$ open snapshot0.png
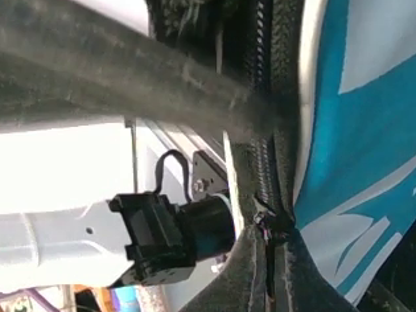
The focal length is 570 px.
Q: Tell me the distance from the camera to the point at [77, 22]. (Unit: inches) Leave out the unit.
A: 2.8
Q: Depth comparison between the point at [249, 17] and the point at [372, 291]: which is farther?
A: point at [372, 291]
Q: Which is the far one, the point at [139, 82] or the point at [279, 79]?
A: point at [279, 79]
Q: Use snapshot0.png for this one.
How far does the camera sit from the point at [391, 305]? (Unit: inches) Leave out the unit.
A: 16.0
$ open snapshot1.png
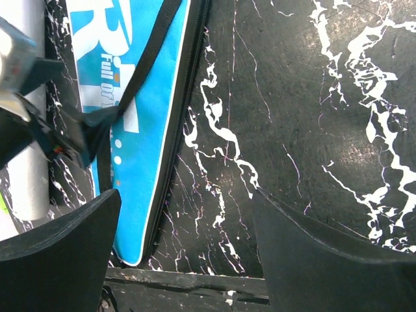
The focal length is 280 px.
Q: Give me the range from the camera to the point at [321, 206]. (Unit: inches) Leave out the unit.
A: 10.5
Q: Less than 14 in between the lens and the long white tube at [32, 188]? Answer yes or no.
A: No
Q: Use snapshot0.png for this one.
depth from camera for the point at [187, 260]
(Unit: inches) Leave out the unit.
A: 21.6
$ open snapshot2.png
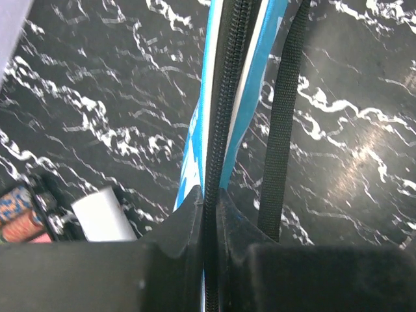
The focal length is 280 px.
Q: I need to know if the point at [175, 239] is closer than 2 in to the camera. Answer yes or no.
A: No
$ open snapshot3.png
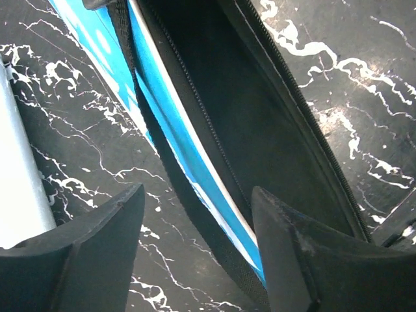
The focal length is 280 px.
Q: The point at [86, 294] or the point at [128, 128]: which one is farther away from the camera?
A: point at [128, 128]
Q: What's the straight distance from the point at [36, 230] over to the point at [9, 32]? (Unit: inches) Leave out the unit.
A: 8.8
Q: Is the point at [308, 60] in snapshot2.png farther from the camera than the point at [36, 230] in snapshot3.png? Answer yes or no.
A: Yes
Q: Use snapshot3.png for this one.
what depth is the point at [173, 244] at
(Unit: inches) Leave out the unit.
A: 12.9
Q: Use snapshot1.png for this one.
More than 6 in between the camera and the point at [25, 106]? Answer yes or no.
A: Yes
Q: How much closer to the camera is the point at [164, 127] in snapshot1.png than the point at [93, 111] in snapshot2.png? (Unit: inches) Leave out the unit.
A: 6.2
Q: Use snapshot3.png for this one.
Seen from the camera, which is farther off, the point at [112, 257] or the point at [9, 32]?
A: point at [9, 32]
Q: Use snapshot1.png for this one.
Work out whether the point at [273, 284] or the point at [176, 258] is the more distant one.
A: point at [176, 258]
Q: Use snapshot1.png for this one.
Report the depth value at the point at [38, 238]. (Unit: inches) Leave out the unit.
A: 3.1
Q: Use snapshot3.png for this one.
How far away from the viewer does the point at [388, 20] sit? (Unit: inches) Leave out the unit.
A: 10.7
